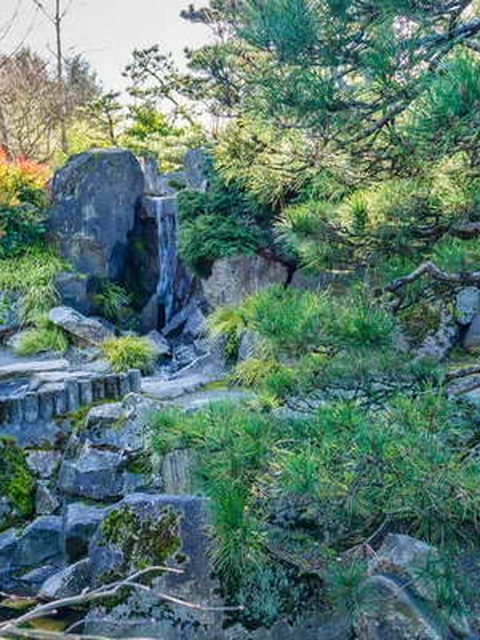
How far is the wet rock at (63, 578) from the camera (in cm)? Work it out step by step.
Edge pixels: (38, 597), (91, 570)
Actual span ≈ 37.1 cm
Span in the image = √((91 − 38)² + (597 − 570)²) = 59 px
Focal length ≈ 770 px
Distance from the camera = focal length × actual span ÷ span in the image = 770 × 37.1 ÷ 59 = 484.2 cm
